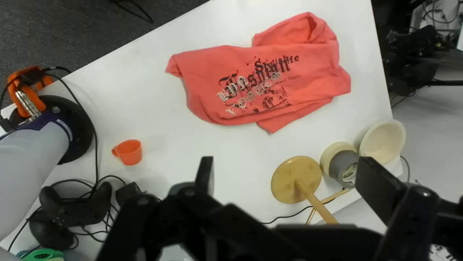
Question: length the cloth please
Answer: 39.8 centimeters

Question: How wide does the cloth measure?
Answer: 23.5 centimeters

Question: I want to know how far the cream bowl is from the camera.
Answer: 80.2 centimeters

Question: How far does the camera sit from the wooden peg stand?
Answer: 79.7 centimeters

